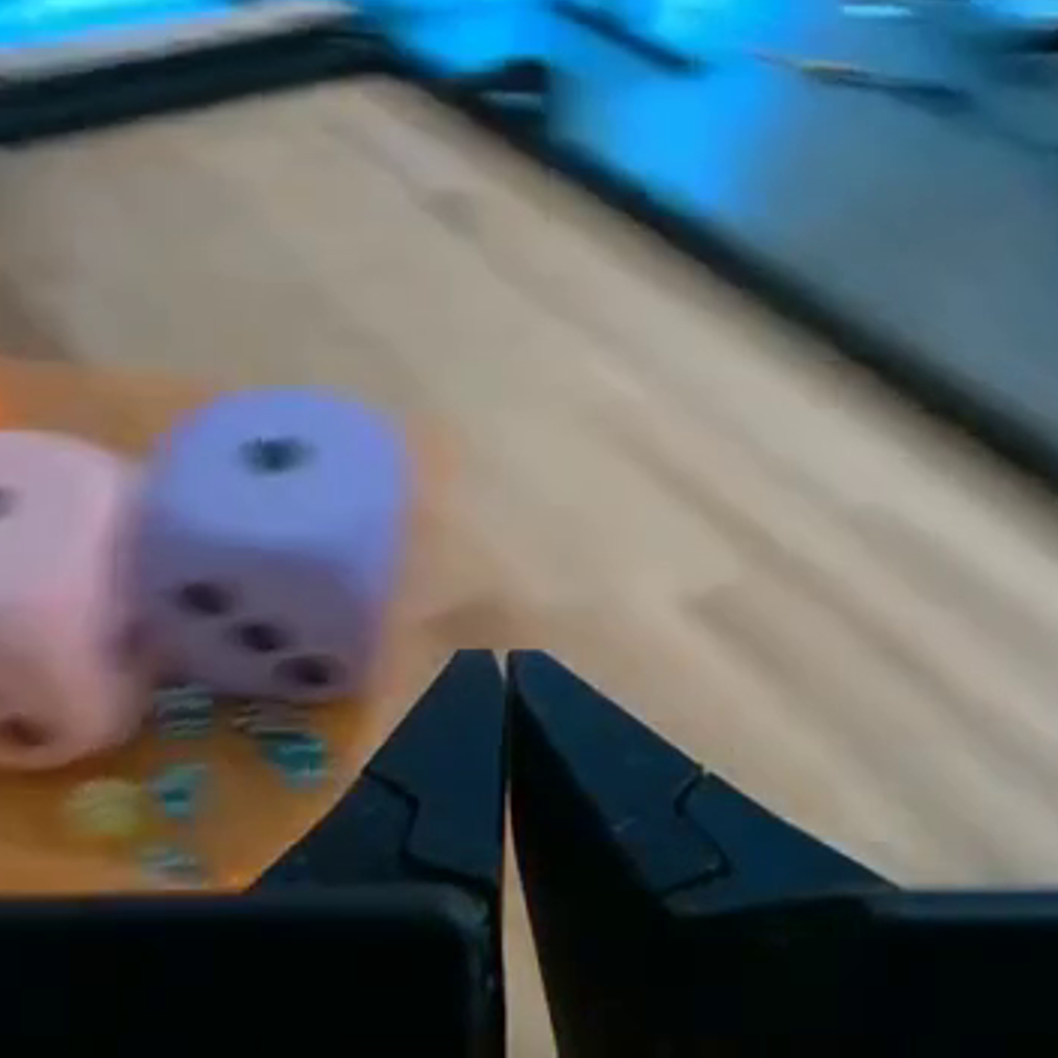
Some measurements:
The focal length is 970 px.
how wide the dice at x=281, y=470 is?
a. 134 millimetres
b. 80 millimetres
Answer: b.
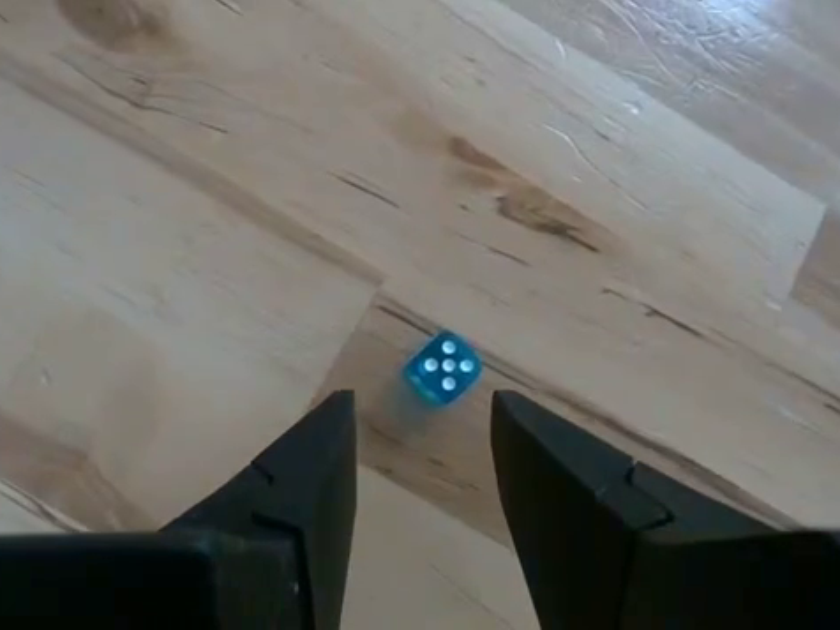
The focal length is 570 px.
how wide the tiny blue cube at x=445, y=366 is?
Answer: 16 millimetres
